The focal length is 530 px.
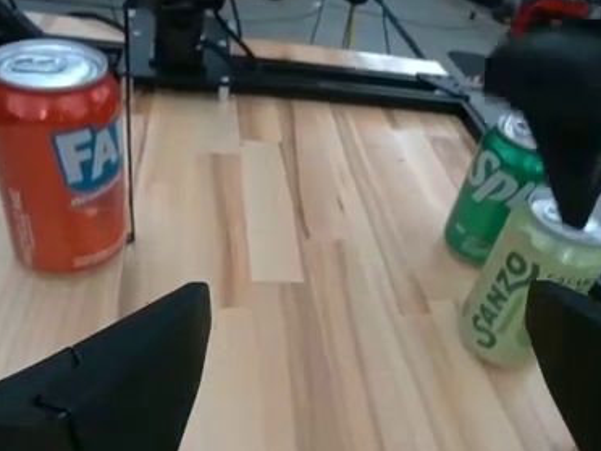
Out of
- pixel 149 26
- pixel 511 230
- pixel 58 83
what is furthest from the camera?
pixel 149 26

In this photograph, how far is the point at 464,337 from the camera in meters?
0.381

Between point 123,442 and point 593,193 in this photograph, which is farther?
point 593,193

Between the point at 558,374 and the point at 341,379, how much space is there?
26.6cm

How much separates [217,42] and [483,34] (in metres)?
3.533

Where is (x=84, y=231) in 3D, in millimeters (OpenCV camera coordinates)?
(-120, 3, 299)

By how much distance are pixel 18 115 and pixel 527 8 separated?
3905mm

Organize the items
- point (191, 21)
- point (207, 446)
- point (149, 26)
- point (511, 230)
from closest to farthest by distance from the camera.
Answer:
1. point (207, 446)
2. point (511, 230)
3. point (191, 21)
4. point (149, 26)

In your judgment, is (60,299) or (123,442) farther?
(60,299)

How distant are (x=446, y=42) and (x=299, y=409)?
3502mm

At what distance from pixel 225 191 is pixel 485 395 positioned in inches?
10.81

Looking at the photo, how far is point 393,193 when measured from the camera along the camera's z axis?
0.523 metres

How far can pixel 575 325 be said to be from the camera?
0.087 metres

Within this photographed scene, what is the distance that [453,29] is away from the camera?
3.655 metres

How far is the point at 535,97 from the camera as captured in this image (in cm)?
21.6

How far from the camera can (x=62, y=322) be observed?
0.964 feet

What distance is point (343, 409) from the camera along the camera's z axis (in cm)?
33.0

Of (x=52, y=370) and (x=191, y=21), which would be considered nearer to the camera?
(x=52, y=370)

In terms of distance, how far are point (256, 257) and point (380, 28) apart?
326.4 centimetres

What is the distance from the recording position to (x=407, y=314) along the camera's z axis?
1.313ft

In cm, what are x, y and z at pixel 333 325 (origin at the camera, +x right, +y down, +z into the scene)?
(2.5, 7.2, 38.0)

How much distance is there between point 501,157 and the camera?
39.3 centimetres

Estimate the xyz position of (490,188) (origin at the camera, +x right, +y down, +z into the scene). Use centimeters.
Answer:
(15.1, -2.9, 40.6)
